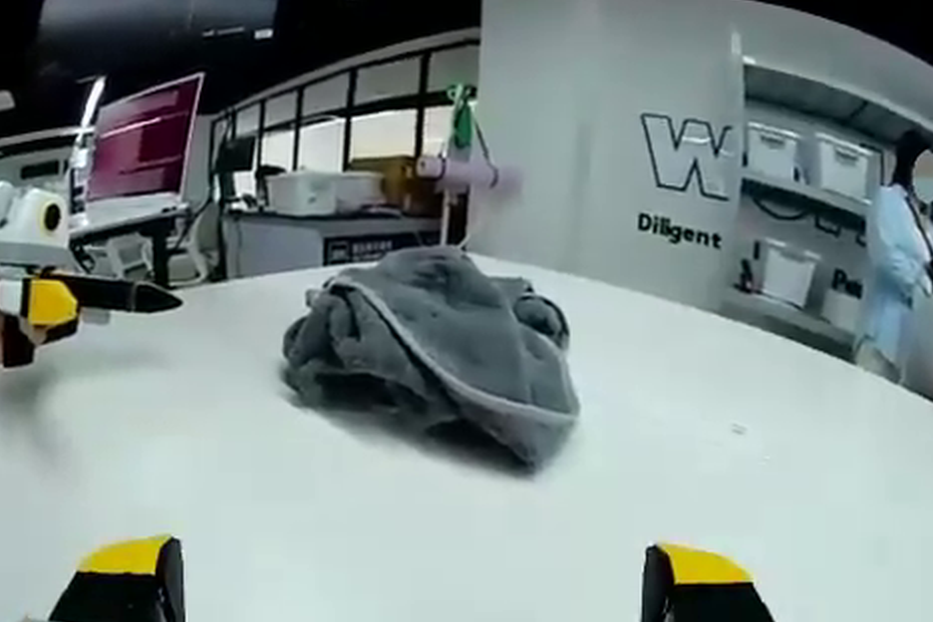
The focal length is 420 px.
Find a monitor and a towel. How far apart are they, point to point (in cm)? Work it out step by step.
Monitor: at (140, 140), depth ≈ 61.3 cm
Towel: at (441, 349), depth ≈ 26.6 cm
Offset across the image ≈ 67.4 cm
Depth offset = 61.3 − 26.6 = 34.7 cm
Distance = √(offset across the image² + depth offset²) = √(67.4² + 34.7²) = 75.8 cm
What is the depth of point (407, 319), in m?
0.274
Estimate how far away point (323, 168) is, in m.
4.323
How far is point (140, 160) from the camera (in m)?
0.621
